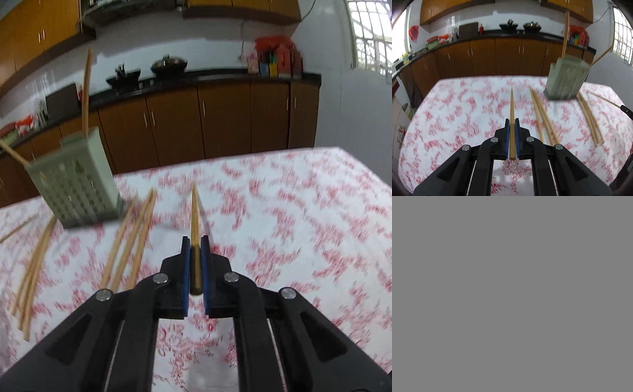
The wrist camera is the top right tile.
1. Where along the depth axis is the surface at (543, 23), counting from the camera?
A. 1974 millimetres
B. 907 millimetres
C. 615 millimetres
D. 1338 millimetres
D
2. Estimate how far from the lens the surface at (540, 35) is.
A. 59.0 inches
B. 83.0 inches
A
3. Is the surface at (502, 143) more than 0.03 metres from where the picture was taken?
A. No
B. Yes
B
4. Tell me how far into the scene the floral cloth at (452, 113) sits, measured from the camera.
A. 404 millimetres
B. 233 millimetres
B
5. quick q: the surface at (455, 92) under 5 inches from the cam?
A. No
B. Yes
A
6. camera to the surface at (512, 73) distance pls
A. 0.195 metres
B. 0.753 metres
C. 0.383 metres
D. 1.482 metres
D
